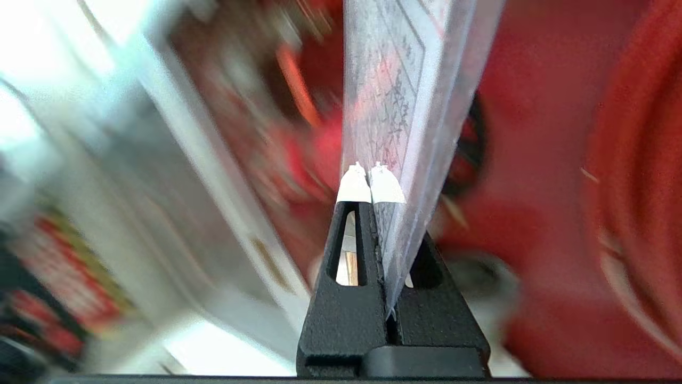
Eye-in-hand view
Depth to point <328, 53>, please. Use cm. ~33.9 centimetres
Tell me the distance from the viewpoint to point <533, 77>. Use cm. ~30.2 centimetres
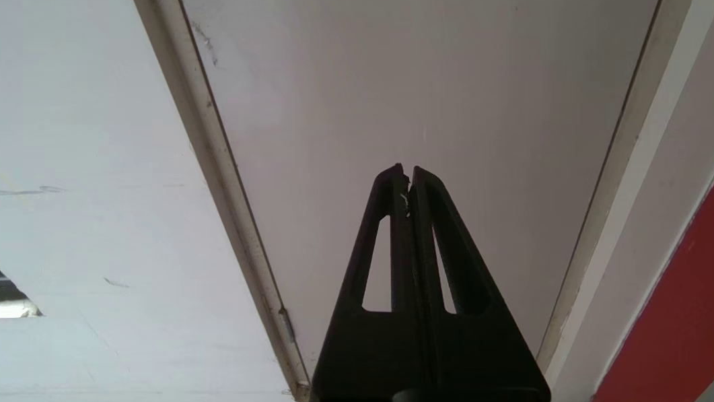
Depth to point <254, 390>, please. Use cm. ~99.0 centimetres
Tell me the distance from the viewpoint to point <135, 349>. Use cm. ~89.7 centimetres
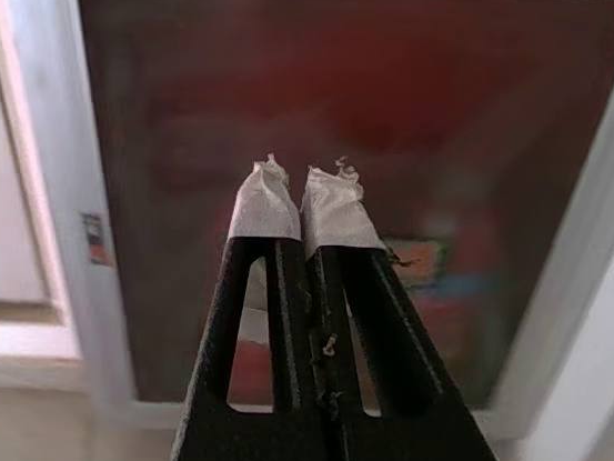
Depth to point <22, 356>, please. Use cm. ~131.7 centimetres
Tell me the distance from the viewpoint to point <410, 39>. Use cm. ~71.3 centimetres
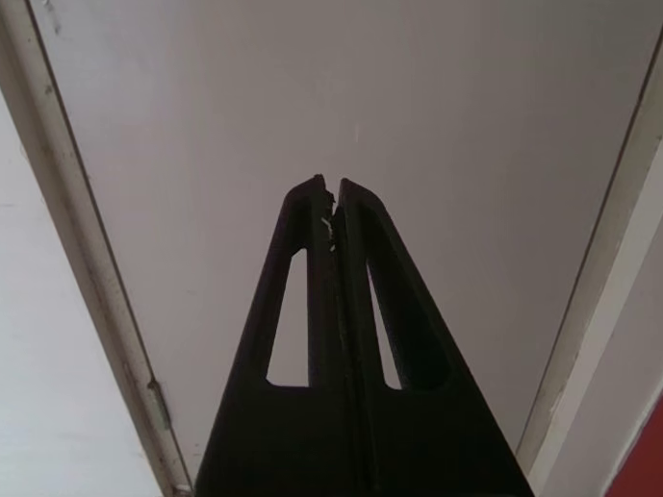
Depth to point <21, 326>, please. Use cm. ~68.0 centimetres
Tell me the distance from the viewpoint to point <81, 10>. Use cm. ~47.2 centimetres
